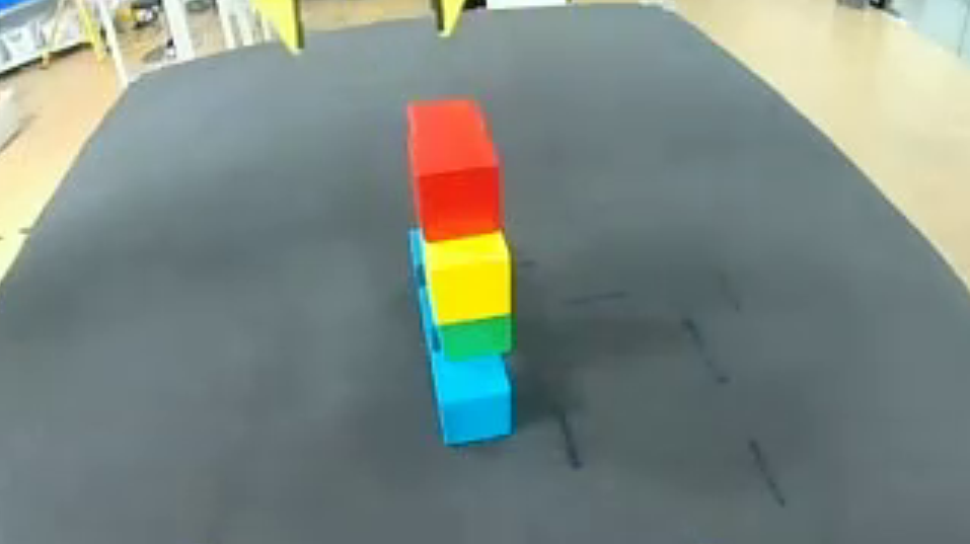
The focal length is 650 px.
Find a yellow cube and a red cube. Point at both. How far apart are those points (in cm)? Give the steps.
Yellow cube: at (466, 268), depth ~ 23.4 cm
Red cube: at (451, 156), depth ~ 22.6 cm
Offset across the image ~ 4.1 cm
Depth offset = 23.4 - 22.6 = 0.8 cm
Distance = sqrt(offset across the image**2 + depth offset**2) = sqrt(4.1**2 + 0.8**2) = 4.2 cm
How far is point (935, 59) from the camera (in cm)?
268.8
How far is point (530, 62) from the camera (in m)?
0.581
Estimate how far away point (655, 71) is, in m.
0.560
